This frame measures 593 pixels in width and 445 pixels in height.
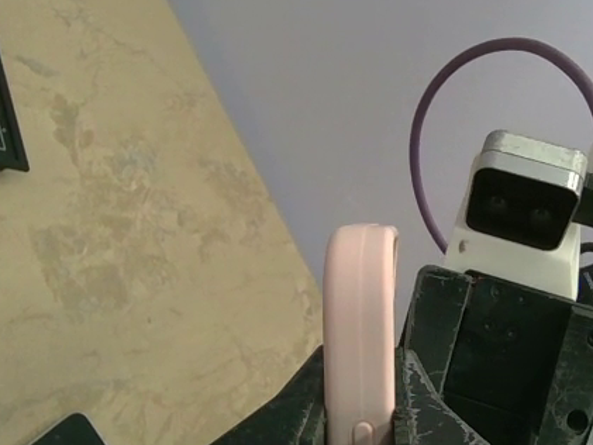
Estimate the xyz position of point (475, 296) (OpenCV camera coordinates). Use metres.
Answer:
(0.072, 0.029, 0.233)

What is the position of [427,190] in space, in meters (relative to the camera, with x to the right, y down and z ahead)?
(0.172, -0.041, 0.779)

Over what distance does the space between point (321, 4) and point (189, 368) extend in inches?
19.23

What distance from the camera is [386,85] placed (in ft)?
2.560

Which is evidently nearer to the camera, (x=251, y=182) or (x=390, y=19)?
(x=390, y=19)

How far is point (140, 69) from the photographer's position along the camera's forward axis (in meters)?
0.732

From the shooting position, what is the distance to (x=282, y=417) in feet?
0.322

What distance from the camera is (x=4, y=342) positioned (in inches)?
17.51

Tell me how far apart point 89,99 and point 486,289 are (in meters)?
0.511

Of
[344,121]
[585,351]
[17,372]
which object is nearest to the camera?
[585,351]

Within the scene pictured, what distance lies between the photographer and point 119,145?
2.108 feet

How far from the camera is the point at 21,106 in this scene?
0.562 meters

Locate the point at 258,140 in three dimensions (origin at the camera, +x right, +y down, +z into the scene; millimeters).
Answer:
(-48, -113, 865)

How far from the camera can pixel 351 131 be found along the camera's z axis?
81.0 centimetres

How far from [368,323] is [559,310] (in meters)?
0.150

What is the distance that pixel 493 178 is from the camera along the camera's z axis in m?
0.230

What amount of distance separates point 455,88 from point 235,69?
0.995 ft

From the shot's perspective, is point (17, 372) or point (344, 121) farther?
point (344, 121)

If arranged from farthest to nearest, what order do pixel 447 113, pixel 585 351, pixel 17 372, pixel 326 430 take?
pixel 447 113
pixel 17 372
pixel 585 351
pixel 326 430

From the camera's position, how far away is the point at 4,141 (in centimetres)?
50.1

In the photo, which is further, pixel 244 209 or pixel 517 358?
pixel 244 209

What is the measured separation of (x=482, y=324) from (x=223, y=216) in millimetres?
530

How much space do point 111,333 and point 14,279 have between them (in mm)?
85
